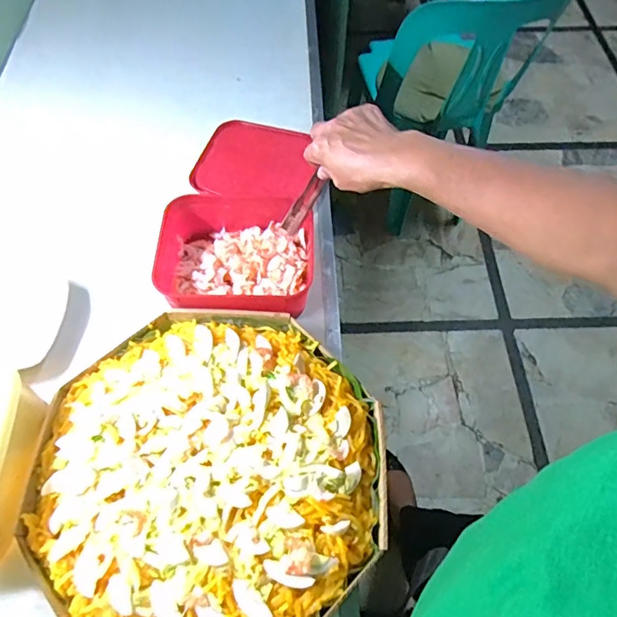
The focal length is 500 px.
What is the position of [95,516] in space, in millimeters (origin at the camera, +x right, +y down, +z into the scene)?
(-207, 202, 487)

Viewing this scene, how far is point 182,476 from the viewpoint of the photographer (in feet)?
1.650

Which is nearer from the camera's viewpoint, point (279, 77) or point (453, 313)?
point (279, 77)

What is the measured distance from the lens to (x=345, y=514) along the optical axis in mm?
489

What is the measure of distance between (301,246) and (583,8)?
7.569ft

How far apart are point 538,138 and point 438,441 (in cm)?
120.3

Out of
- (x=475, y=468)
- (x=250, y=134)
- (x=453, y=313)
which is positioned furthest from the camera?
(x=453, y=313)

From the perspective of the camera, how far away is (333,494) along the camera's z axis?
49.2 cm

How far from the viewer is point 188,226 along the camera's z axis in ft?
2.253

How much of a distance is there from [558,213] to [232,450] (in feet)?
1.218

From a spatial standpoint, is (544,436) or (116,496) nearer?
(116,496)

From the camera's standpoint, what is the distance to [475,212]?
420mm

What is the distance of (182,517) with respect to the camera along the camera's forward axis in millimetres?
483

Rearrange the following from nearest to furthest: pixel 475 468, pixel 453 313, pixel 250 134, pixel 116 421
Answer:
pixel 116 421 → pixel 250 134 → pixel 475 468 → pixel 453 313

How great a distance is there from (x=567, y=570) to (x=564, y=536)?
0.013 m

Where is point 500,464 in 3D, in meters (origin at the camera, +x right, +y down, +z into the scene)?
(0.480, 0.392, 1.251)

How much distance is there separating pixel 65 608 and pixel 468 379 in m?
1.126

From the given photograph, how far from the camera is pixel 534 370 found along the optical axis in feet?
4.526

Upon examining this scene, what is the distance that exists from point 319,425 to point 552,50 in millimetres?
2154

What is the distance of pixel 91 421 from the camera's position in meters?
0.530

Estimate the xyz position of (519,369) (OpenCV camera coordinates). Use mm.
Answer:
(583, 168, 1381)

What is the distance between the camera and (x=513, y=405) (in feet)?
4.347

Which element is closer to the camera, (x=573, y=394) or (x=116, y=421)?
(x=116, y=421)
